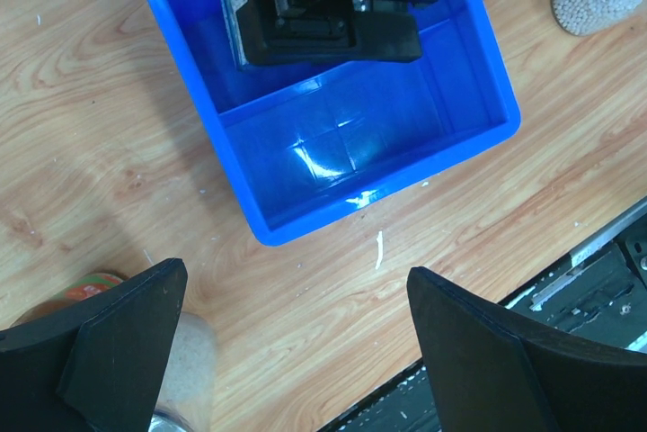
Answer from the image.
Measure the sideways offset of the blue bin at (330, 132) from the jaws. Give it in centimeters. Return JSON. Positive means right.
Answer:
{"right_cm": 2.6}
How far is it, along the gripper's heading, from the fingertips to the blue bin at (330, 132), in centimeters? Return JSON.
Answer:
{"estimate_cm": 18.4}
